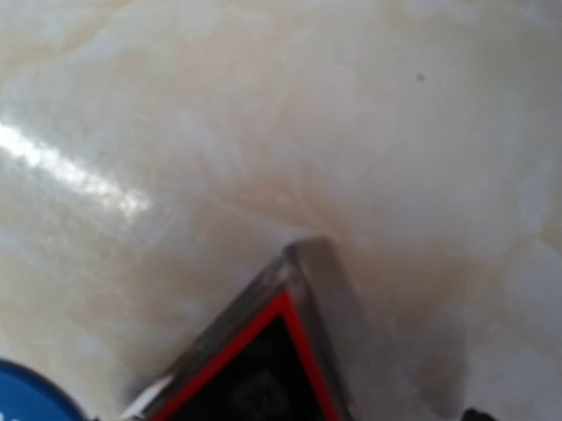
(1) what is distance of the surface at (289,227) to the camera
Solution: 8.5 centimetres
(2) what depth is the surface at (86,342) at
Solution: 9.6 centimetres
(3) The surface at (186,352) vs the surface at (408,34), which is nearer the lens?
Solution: the surface at (408,34)
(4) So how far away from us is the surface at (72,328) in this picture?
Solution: 9.5 centimetres
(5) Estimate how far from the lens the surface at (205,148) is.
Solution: 8.1 centimetres
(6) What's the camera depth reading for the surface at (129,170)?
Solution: 8.3 centimetres
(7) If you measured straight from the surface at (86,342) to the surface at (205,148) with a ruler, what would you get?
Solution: 5.4 centimetres
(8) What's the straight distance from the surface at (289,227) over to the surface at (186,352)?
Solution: 3.7 centimetres
